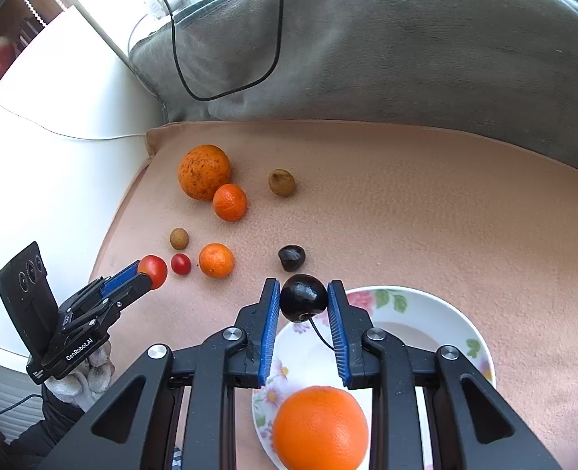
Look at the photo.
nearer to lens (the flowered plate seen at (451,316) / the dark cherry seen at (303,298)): The dark cherry.
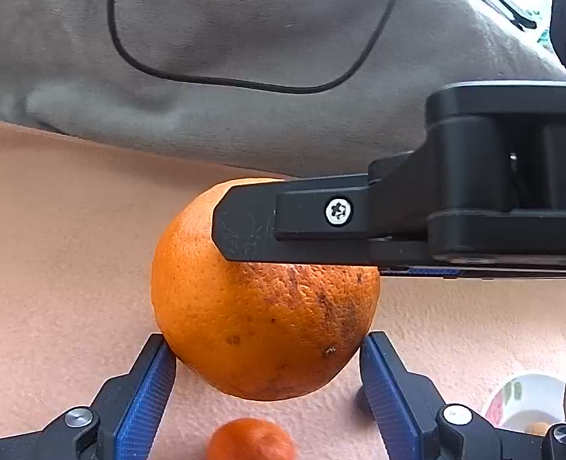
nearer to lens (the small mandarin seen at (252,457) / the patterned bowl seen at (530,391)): The small mandarin.
